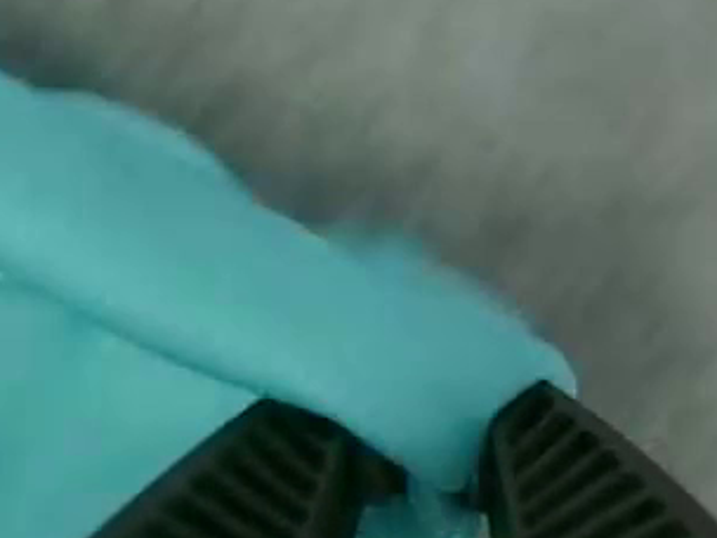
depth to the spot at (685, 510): 9.9 cm
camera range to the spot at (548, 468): 11.0 cm
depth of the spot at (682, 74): 34.5 cm
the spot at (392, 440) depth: 12.2 cm
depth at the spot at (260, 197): 28.8 cm
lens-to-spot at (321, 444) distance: 11.8 cm
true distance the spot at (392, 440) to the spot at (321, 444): 0.9 cm
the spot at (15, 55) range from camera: 27.3 cm
